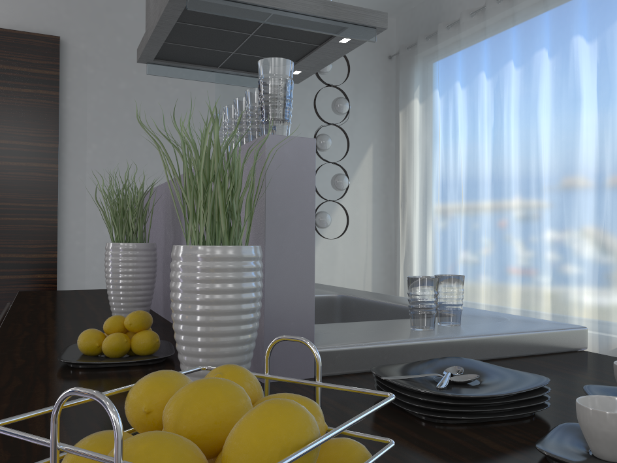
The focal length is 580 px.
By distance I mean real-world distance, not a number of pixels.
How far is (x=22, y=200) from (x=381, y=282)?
3554 millimetres

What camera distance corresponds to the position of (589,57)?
3.85 m

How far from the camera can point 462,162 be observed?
16.5ft

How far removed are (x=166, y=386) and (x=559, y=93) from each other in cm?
425

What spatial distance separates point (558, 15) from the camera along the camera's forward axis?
13.4 feet

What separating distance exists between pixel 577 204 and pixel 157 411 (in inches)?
161

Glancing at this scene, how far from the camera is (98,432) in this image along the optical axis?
0.37 meters

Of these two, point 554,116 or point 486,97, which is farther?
point 486,97

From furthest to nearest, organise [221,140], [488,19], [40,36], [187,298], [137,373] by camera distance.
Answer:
1. [488,19]
2. [40,36]
3. [221,140]
4. [137,373]
5. [187,298]

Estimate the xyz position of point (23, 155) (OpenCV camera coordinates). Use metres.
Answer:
(-1.90, -0.50, 3.89)

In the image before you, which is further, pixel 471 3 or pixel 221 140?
pixel 471 3

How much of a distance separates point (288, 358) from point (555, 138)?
11.9 ft

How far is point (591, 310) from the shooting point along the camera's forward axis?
12.4 ft

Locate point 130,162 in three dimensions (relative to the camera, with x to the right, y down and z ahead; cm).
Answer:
(-129, -50, 423)

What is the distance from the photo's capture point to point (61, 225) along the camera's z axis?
159 inches

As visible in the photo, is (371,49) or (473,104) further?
(371,49)

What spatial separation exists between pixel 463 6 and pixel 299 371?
492cm

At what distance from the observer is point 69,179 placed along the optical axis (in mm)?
4058

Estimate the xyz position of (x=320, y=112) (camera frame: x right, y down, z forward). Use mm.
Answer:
(118, -1193, 5823)

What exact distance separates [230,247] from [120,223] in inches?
34.8

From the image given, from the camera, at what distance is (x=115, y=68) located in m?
4.20

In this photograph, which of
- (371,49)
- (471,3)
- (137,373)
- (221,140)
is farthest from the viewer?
(371,49)

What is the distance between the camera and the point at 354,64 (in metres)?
5.99
